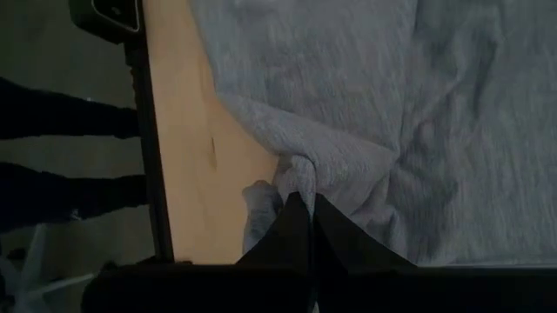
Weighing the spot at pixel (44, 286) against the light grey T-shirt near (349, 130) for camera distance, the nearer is the light grey T-shirt near (349, 130).
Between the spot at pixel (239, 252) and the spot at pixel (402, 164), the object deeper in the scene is the spot at pixel (239, 252).
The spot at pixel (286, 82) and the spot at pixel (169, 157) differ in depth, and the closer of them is the spot at pixel (286, 82).
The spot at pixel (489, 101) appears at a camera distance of 0.183 meters.
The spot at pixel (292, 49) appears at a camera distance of 0.211 meters.
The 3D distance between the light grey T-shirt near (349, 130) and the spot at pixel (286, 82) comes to 0.059 meters.
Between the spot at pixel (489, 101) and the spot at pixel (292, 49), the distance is 0.138 meters.
